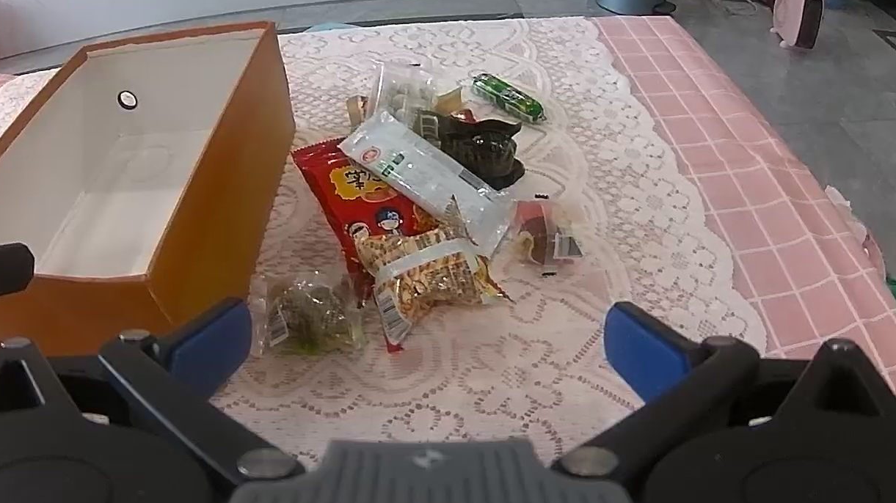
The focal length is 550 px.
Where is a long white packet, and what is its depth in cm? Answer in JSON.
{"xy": [424, 171], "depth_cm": 41.0}
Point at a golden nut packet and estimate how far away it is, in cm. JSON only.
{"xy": [430, 275], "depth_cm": 32.6}
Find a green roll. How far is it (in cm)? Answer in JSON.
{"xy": [507, 98], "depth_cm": 52.8}
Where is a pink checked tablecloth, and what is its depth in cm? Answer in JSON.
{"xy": [767, 209], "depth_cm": 41.6}
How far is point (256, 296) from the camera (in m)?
0.373
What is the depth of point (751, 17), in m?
1.692
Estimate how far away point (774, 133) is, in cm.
50.1
